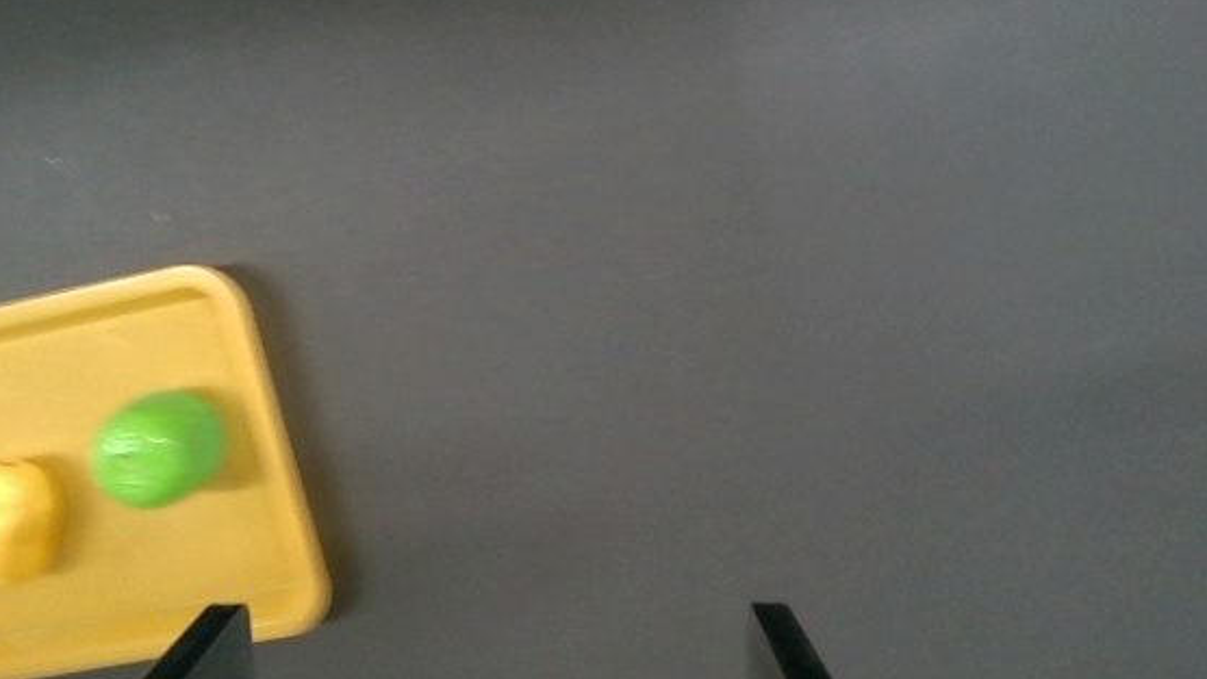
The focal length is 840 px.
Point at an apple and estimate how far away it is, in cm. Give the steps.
Location: (161, 450)
Edges: (135, 401), (183, 498)
Span in pixels = sqrt((183 - 135)^2 + (498 - 401)^2) = 108 px
Real span: about 7.0 cm
Distance from the camera = focal length * real span / span in pixels = 840 * 7.0 / 108 = 54.4 cm
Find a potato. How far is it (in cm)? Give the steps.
Location: (1, 521)
Edges: (2, 463), (2, 586)
Span in pixels = 586 - 463 = 123 px
Real span: about 8.3 cm
Distance from the camera = focal length * real span / span in pixels = 840 * 8.3 / 123 = 56.7 cm
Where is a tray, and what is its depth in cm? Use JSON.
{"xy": [272, 465], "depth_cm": 55.7}
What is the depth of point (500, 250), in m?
0.54
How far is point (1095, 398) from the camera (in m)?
0.53
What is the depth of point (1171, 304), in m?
0.52
